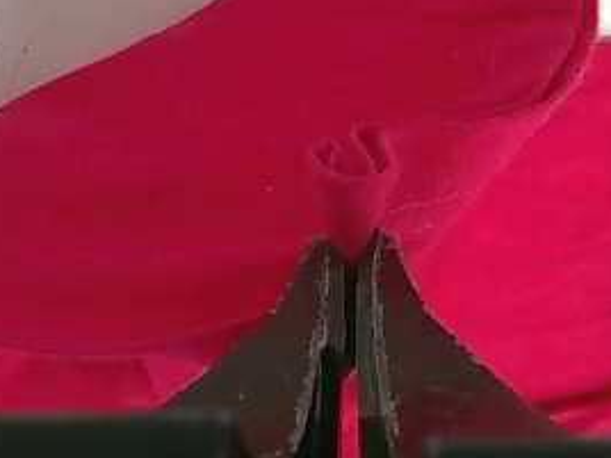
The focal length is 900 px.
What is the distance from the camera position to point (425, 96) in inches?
10.12

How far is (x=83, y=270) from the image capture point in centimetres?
24.6

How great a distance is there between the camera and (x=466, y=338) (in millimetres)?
314

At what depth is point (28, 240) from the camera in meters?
0.239

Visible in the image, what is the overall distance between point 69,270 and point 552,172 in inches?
6.24

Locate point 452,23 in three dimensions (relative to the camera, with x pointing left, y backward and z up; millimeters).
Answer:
(-43, -256, 60)

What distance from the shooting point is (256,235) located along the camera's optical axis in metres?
0.262

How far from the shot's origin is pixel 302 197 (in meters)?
0.262

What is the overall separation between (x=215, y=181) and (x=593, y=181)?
136 millimetres

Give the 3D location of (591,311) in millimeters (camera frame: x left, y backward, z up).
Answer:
(-107, -331, -30)

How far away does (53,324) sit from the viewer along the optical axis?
0.240m

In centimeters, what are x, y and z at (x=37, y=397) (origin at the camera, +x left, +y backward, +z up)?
(7.7, -26.8, -4.8)

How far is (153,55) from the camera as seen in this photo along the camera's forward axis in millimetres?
236

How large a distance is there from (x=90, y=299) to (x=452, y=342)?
16.7cm

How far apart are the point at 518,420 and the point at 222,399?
0.026 m

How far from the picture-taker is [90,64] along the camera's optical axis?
23.1cm
